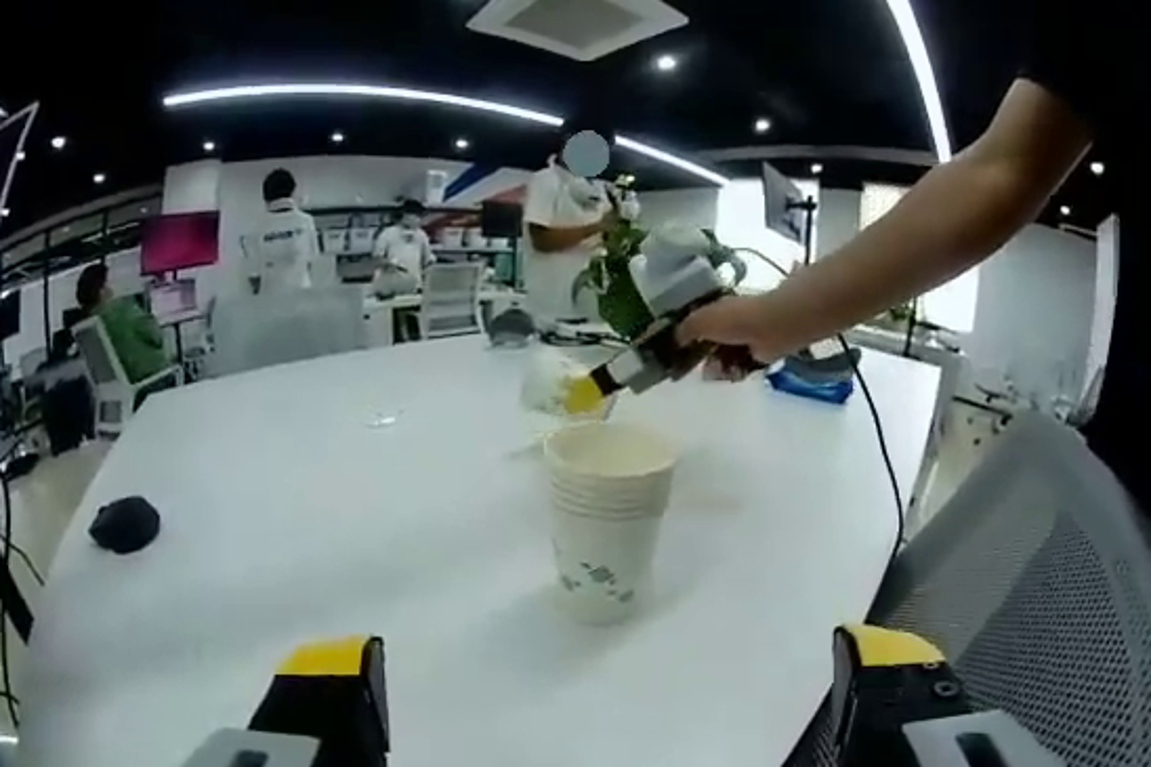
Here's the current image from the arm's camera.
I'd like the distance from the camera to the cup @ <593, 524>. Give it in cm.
~22.2 cm

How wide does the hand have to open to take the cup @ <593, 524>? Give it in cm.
~5.7 cm

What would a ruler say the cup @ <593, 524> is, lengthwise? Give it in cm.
~12.3 cm

